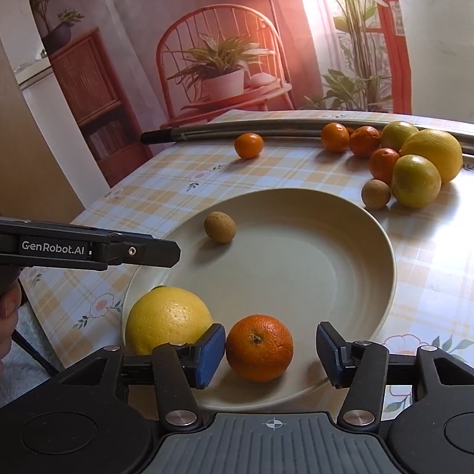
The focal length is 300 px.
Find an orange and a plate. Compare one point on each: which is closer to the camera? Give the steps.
Orange: pixel (258, 342), depth ~ 13.1 cm
Plate: pixel (308, 258), depth ~ 23.6 cm
Depths: 13.1 < 23.6
Closer to the camera: orange
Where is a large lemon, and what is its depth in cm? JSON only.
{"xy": [438, 146], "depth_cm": 23.6}
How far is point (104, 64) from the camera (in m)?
0.722
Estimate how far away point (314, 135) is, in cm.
39.9
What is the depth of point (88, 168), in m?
0.963
